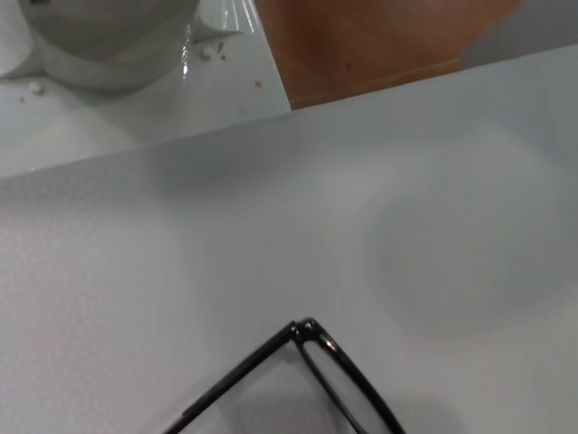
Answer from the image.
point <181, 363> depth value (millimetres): 221
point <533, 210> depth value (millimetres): 277
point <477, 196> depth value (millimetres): 271
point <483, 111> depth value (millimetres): 281
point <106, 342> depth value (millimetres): 216
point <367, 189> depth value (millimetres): 257
